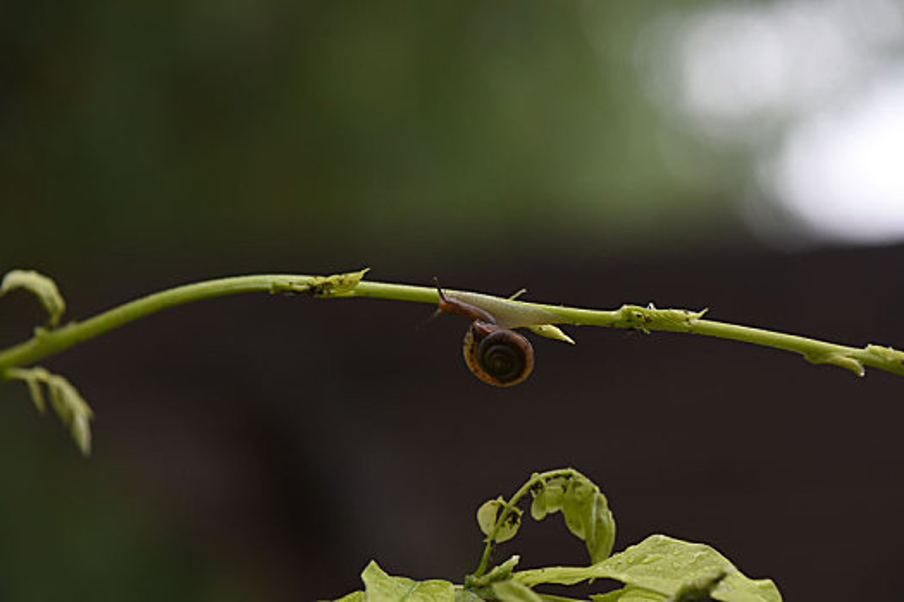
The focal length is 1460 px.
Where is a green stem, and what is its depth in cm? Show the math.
Position in the image: (512, 508)
Edges: (472, 575), (562, 468)
Span in pixels = sqrt((562 - 472)^2 + (575 - 468)^2) = 140 px
Actual span ≈ 2.4 cm
Distance from the camera = focal length * actual span / span in pixels = 1460 * 2.4 / 140 = 25.0 cm
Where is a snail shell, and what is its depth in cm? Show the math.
Position in the image: (498, 355)
Edges: (465, 337), (529, 372)
Span in pixels = sqrt((529 - 465)^2 + (372 - 337)^2) = 73 px
Actual span ≈ 1.2 cm
Distance from the camera = focal length * actual span / span in pixels = 1460 * 1.2 / 73 = 24.0 cm
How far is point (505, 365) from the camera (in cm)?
23.9
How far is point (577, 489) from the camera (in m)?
0.250
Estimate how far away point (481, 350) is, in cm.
24.0
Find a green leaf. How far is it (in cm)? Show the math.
Position in the image: (59, 401)
Edges: (26, 368), (90, 453)
Span in pixels = sqrt((90 - 26)^2 + (453 - 368)^2) = 106 px
Actual span ≈ 1.7 cm
Distance from the camera = focal length * actual span / span in pixels = 1460 * 1.7 / 106 = 23.4 cm
